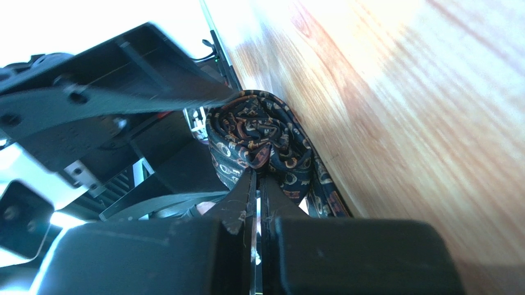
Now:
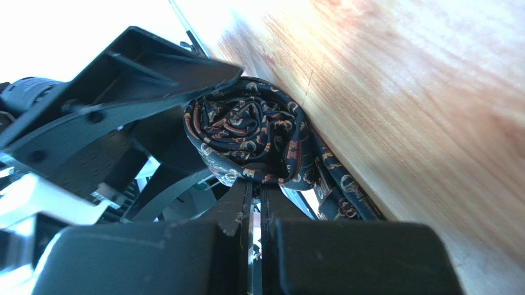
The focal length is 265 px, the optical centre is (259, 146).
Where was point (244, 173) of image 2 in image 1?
moved
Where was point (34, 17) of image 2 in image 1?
out of view
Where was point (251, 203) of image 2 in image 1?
on the gripper
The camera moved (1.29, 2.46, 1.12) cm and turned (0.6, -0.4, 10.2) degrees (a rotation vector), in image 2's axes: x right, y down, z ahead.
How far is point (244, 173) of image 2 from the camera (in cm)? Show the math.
In image 1: it moved, so can't triangulate
Depth: about 12.0 cm
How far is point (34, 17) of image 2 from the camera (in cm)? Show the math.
In image 1: out of view, so can't triangulate
Depth: about 66.8 cm
